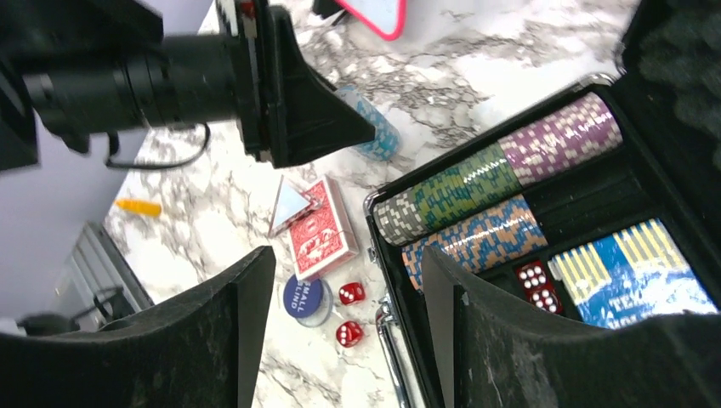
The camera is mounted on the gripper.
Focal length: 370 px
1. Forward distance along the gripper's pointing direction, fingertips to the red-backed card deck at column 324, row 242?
roughly 117 mm
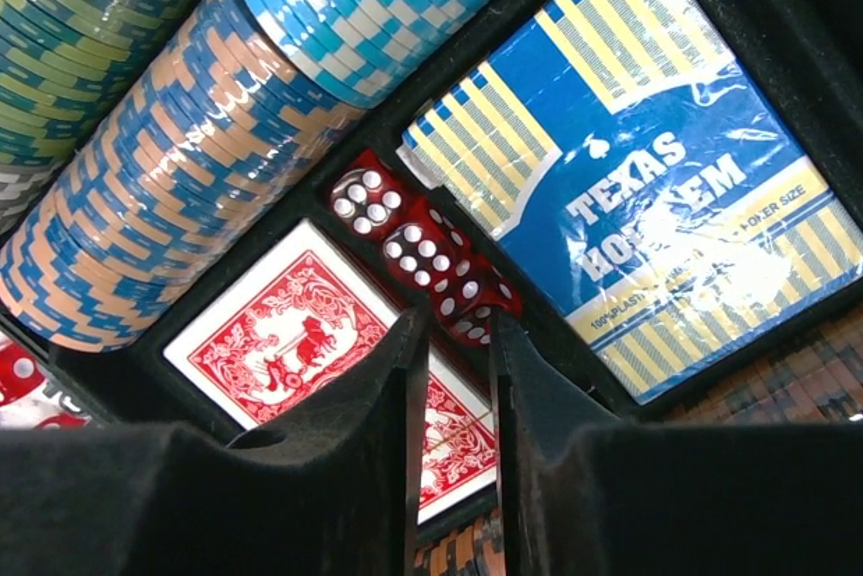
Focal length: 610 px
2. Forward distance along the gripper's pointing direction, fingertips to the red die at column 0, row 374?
roughly 13 mm
